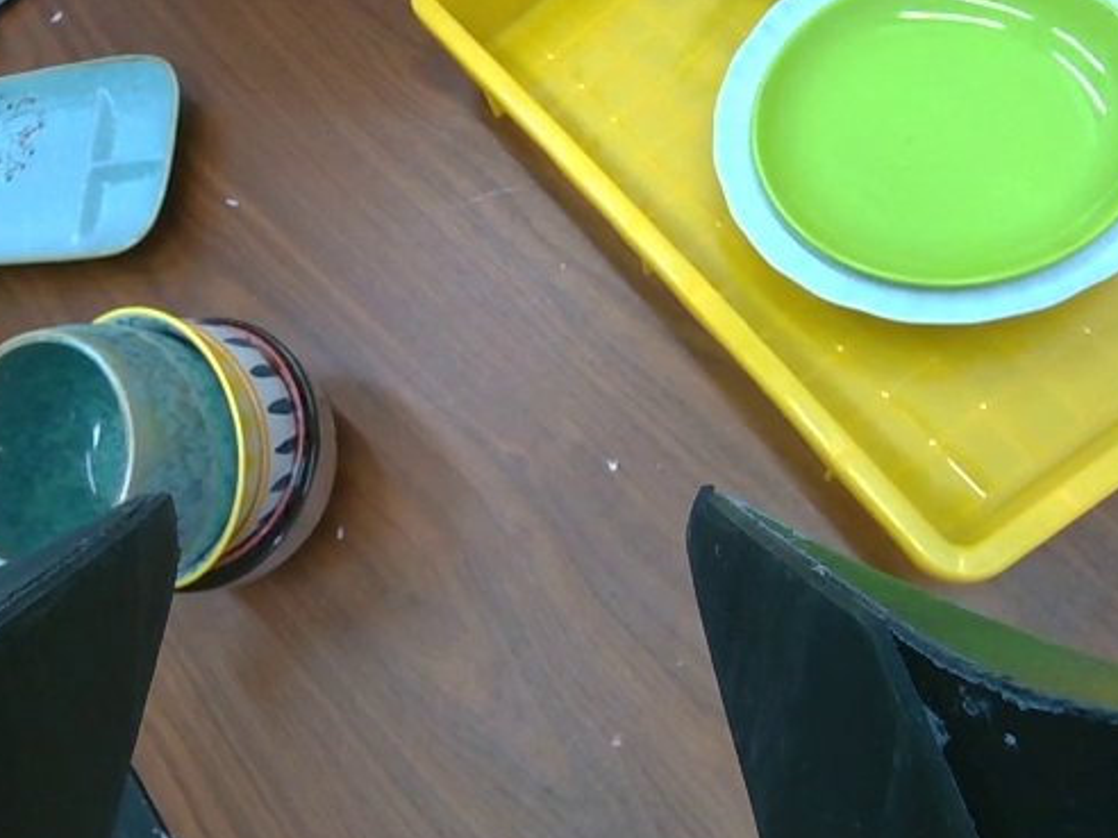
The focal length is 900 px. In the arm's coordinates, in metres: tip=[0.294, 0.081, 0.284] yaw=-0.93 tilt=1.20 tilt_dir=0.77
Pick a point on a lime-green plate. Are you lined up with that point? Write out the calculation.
Lime-green plate: pixel (953, 116)
Going straight down, the gripper lands at: (631, 618)
Gap right in the image ≈ 0.154 m
Gap up in the image ≈ 0.200 m
Image right, in the arm's axes = (cos(yaw), sin(yaw)) = (cos(-0.93), sin(-0.93)) = (0.598, -0.802)
Image up, in the arm's axes = (-sin(yaw), cos(yaw)) = (0.802, 0.598)
Move = gap right * image right + gap up * image up = 0.154 * (0.598, -0.802) + 0.200 * (0.802, 0.598) = (0.252, -0.004) m
Goal = tip + move = (0.294, 0.081) + (0.252, -0.004) = (0.546, 0.077) m
Length of the move = sqrt(0.252^2 + (-0.004)^2) = 0.252 m
Lined up (within 0.02 m)? 0.252 >= 0.02, so no
